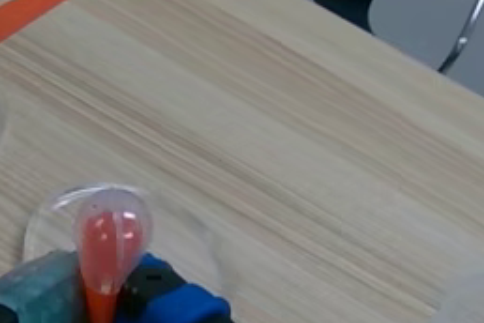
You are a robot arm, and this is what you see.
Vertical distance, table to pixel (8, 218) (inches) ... 0.0
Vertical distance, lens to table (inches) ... 9.4
